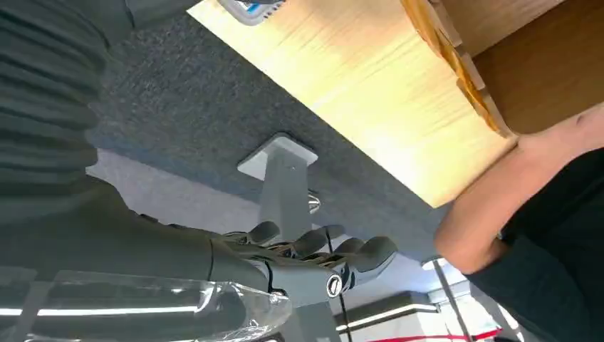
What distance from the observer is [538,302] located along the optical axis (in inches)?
19.02

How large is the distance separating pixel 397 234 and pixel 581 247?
247.7 centimetres

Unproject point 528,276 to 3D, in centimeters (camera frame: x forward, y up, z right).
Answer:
(48.7, -16.4, 36.1)

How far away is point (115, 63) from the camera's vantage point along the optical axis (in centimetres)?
102.1

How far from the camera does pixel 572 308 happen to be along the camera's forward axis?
0.468 meters

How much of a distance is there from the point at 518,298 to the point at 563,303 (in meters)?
0.058

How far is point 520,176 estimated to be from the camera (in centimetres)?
41.9

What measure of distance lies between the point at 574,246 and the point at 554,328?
0.453 feet

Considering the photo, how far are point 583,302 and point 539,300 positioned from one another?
0.058 metres

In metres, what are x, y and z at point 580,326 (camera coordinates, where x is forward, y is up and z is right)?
(0.462, -0.232, 0.419)

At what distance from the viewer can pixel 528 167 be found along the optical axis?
407 mm

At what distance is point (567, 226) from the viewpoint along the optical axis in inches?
20.56

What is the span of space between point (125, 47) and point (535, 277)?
1.207 m

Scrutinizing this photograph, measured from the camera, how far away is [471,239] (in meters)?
0.491

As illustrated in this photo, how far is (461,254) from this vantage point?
0.510m

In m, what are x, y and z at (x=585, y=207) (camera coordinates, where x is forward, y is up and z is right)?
(0.507, -0.057, 0.471)

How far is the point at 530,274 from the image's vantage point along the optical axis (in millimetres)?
487
